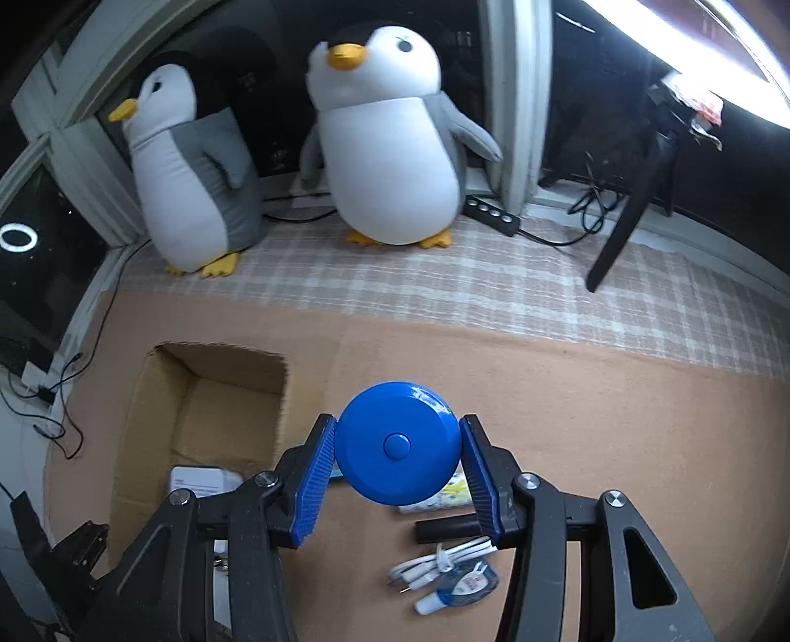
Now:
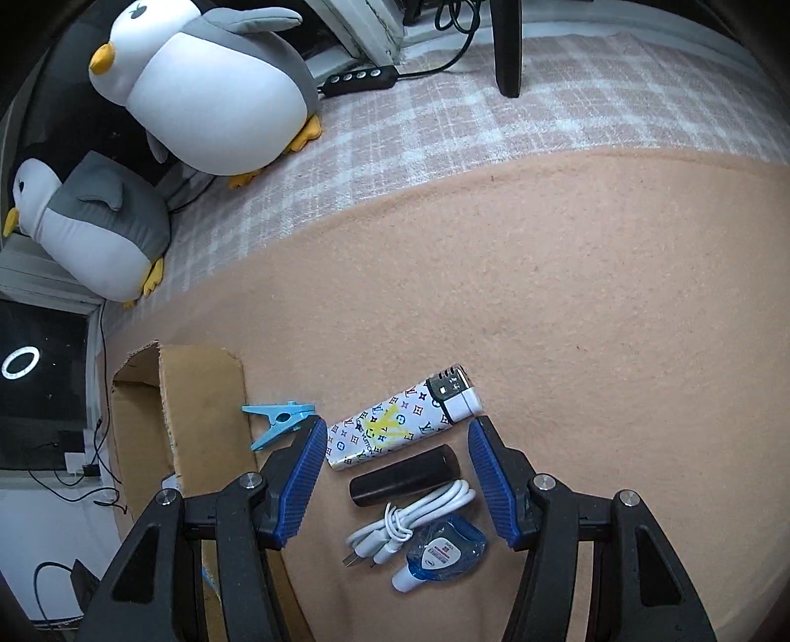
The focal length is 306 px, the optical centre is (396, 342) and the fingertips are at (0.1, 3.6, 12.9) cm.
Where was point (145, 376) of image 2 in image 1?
[193, 359]
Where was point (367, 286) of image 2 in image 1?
[464, 391]
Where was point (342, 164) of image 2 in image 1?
[463, 285]
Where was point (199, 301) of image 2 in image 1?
[280, 324]
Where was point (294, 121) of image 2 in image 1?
[439, 226]
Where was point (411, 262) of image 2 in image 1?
[500, 388]
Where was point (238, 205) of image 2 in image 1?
[351, 260]
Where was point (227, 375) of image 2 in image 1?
[317, 409]
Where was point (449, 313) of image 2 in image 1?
[515, 429]
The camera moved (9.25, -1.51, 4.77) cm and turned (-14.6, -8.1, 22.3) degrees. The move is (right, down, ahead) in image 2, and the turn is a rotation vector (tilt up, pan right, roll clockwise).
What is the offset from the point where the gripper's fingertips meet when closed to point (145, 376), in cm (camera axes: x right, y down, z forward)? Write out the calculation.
In image 1: (193, 359)
Lens distortion: too large to triangulate
Estimated depth ≈ 19.9 cm
Right of the camera ≈ -22.0 cm
Down from the camera ≈ 2.9 cm
Offset = (right, down, depth) - fingertips = (-22.0, 2.9, 19.9) - (0.1, 3.6, 12.9) = (-22.1, -0.7, 7.0) cm
Between the fingers? no
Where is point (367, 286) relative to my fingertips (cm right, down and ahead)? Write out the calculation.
In image 1: (464, 391)
Lens distortion: small
With the camera's turn undone = (464, 391) rotated by (14.6, 8.1, -22.3) degrees = (510, 275)
Parallax in x = 510 - 367 = 143 px
Pixels from centre = 510 - 396 = 114 px
Depth = (focal length × move right - pixels from centre × move ahead) / parallax = (306 × 9.25 - 114 × 4.77) / 143 = (2830.5 - 543.78) / 143 = 2286.72 / 143 = 16.0 cm
Right of the camera = (x - centre x) × depth / focal length = (367 - 396) × 16.0 / 306 = -1.5 cm
Down from the camera = (y - centre y) × depth / focal length = (286 - 342) × 16.0 / 306 = -2.9 cm
Offset = (right, down, depth) - fingertips = (-1.5, -2.9, 16.0) - (0.1, 3.6, 12.9) = (-1.6, -6.5, 3.1) cm
Between the fingers? no
